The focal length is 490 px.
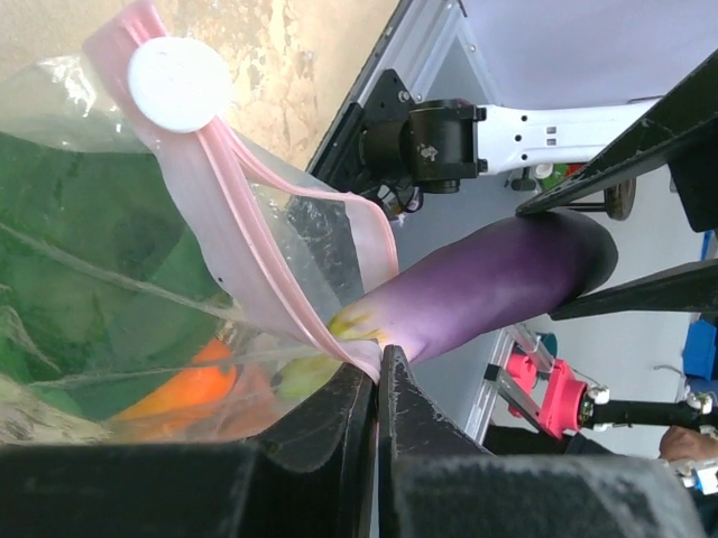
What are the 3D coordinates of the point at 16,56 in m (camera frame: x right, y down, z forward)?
(-0.209, -0.130, 0.316)

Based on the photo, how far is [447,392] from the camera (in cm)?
74.3

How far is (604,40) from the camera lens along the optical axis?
2.045 ft

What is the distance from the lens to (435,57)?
643 millimetres

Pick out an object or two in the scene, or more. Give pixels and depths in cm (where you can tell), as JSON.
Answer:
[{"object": "eggplant", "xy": [485, 286], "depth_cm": 19.1}, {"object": "white round slider", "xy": [180, 84]}, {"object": "pink zipper", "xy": [260, 280]}]

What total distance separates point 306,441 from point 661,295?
0.567ft

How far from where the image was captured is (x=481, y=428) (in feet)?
2.76

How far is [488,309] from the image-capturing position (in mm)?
191

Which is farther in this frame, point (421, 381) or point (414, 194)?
point (421, 381)

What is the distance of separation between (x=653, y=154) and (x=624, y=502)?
0.19m

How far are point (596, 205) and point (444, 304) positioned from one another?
2.19 meters

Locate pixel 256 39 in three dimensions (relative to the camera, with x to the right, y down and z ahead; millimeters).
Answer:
(-91, -205, 442)

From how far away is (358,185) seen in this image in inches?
21.40

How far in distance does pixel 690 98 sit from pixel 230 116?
35.9 centimetres

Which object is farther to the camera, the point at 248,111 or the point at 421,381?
the point at 421,381

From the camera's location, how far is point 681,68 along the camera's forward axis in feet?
2.00

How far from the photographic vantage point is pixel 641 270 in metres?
2.30
